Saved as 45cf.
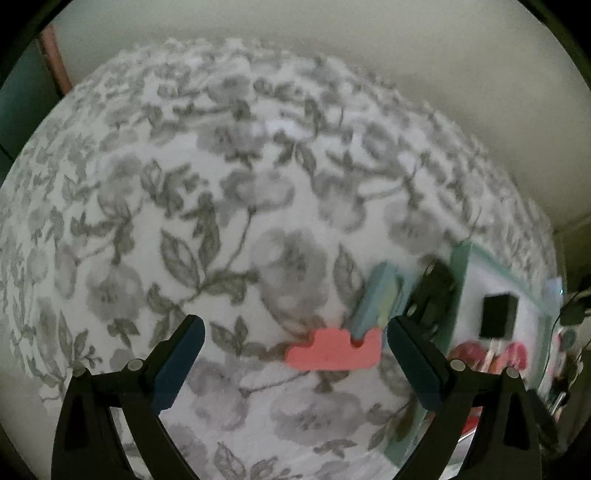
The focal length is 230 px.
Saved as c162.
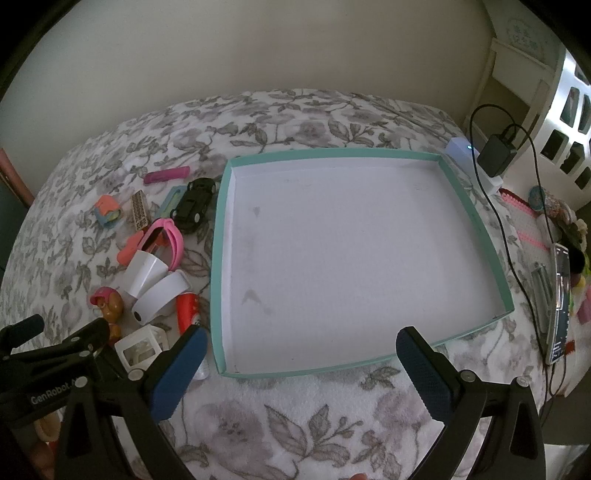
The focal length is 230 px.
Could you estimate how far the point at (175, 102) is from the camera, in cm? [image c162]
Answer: About 43.1 centimeters.
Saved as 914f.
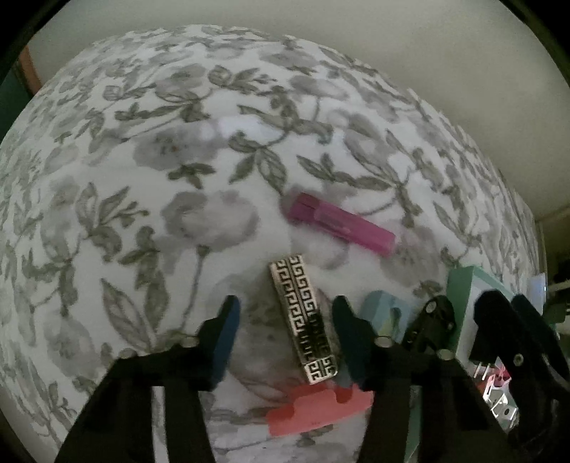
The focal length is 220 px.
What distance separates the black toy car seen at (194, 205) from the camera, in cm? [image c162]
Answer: About 22.2 centimeters.
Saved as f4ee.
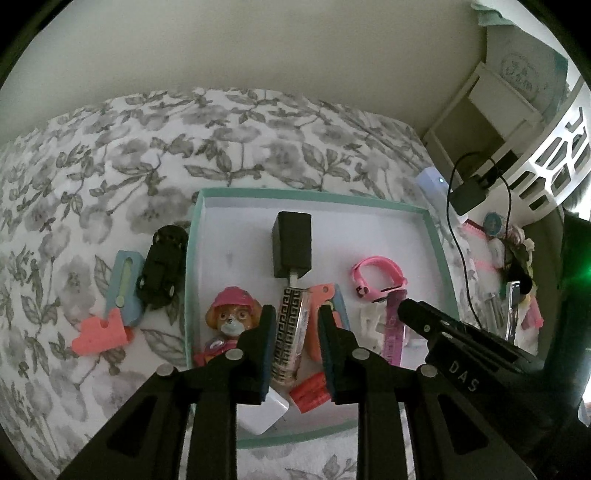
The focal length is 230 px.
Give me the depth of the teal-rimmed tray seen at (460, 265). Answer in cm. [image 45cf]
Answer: About 17.9 centimeters.
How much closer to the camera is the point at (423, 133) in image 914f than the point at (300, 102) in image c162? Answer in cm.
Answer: 15.7 centimeters.
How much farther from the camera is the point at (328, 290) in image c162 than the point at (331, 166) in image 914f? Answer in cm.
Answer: 3.5 centimeters.
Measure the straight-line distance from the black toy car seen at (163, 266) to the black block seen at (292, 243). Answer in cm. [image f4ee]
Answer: About 11.3 centimeters.
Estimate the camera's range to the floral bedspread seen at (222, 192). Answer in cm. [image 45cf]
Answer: About 19.0 centimeters.
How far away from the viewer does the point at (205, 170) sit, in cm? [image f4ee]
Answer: About 24.1 centimeters.
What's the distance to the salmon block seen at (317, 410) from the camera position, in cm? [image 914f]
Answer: About 10.2 centimeters.
